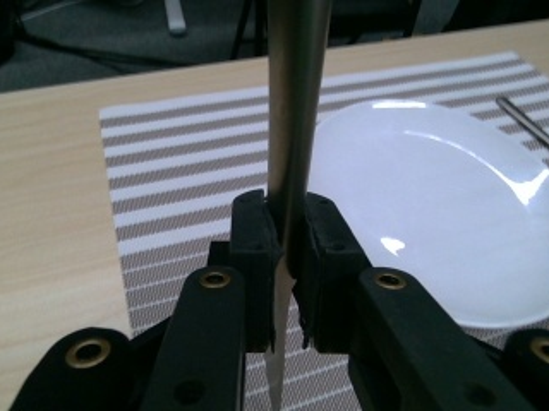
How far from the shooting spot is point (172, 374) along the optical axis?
0.050m

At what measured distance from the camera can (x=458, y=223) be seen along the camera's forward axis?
27.5 cm

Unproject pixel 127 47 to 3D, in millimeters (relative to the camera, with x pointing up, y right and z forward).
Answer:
(645, -596, 1469)

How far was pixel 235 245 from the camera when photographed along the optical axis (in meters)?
0.080

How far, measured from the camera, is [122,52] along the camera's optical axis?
144.4cm

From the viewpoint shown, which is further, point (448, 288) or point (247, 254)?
point (448, 288)

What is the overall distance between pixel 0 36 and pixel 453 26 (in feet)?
5.499

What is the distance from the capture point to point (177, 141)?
30.0 centimetres

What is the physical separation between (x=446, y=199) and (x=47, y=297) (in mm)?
281

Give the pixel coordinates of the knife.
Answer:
(295, 112)

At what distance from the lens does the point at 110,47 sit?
1457 millimetres

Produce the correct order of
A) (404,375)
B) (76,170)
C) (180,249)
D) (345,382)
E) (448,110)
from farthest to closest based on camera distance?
(448,110) > (76,170) > (180,249) > (345,382) > (404,375)

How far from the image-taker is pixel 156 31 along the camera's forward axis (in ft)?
5.112

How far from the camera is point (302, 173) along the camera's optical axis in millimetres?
81

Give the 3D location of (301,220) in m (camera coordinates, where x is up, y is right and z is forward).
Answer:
(-0.004, 0.006, 0.091)

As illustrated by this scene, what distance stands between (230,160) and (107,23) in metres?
1.630

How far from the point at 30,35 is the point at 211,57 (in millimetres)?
736

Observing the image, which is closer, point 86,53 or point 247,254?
point 247,254
